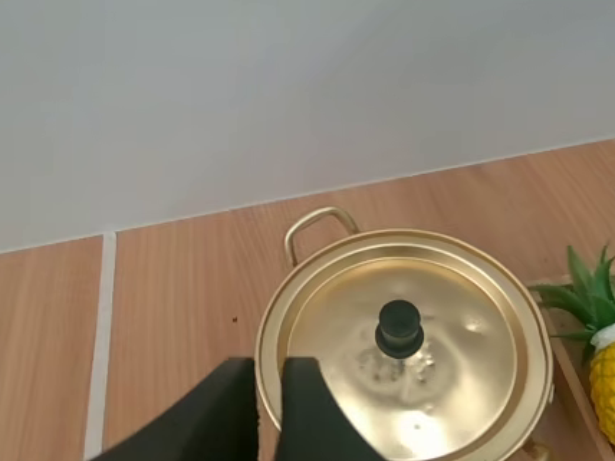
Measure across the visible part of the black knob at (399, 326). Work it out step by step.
True size ~ 3.5 cm
Opposite edges: (399, 299), (399, 359)
Apparent size = 359 - 299 = 60 px
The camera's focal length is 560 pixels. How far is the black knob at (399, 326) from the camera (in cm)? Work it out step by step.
Depth = focal length * true size / apparent size = 560 * 3.5 / 60 = 32.7 cm
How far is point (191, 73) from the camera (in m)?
0.389
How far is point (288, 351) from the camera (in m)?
0.336
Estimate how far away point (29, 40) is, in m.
0.349
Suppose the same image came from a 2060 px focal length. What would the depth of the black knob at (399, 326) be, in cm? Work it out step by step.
Depth = focal length * true size / apparent size = 2060 * 3.5 / 60 = 120.2 cm
